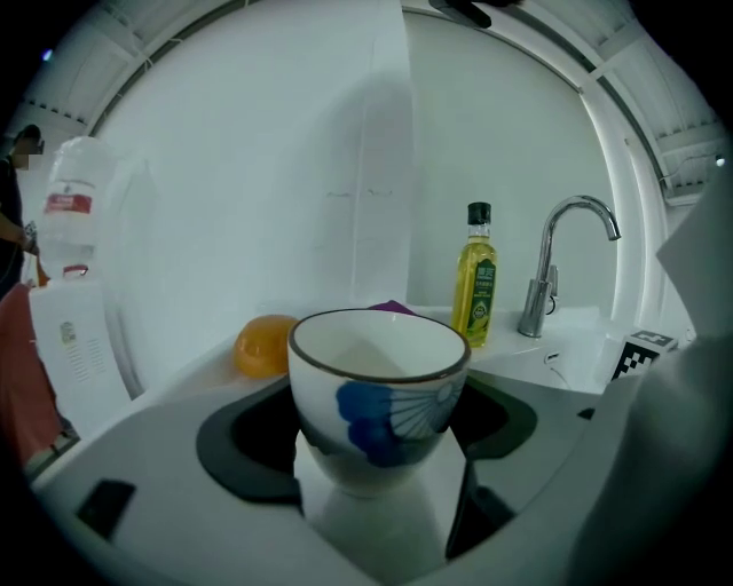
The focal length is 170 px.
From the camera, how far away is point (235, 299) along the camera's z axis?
28.5 centimetres

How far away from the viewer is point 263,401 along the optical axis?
7.4 centimetres

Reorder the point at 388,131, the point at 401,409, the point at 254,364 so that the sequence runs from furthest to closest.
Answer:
the point at 388,131 → the point at 254,364 → the point at 401,409

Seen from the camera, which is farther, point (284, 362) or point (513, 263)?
point (513, 263)

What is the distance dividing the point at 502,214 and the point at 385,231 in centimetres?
43.3

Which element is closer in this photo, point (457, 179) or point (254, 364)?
point (254, 364)

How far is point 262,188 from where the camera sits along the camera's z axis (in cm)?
26.7

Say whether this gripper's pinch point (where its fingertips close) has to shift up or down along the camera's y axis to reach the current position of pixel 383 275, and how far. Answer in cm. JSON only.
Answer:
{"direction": "up", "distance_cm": 8.0}

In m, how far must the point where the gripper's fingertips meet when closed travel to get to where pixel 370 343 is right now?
0.020

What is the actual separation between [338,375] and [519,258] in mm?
632

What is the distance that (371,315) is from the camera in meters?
0.122

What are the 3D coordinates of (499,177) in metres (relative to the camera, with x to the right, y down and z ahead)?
(0.420, -0.365, 0.418)

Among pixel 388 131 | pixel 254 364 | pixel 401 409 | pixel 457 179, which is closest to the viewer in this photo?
pixel 401 409

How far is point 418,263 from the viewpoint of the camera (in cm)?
43.3

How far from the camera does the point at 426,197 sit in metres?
0.420

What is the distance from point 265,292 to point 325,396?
27.7 centimetres

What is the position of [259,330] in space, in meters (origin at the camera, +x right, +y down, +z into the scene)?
(-0.105, 0.038, 0.147)

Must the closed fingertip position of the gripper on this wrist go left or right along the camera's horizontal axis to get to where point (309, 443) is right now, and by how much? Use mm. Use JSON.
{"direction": "left", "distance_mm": 47}

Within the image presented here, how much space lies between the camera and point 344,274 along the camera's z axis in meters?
0.281

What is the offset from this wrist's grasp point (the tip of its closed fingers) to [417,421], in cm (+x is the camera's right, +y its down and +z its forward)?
(1.5, 0.8, -4.1)

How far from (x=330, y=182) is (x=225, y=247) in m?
0.238

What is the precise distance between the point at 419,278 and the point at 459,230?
17.9cm

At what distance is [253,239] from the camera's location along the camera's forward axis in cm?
27.6

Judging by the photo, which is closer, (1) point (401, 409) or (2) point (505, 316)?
(1) point (401, 409)

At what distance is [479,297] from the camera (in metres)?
0.207

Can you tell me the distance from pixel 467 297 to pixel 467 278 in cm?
2.4

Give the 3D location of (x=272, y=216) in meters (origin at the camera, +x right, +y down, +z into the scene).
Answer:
(-0.174, -0.133, 0.273)
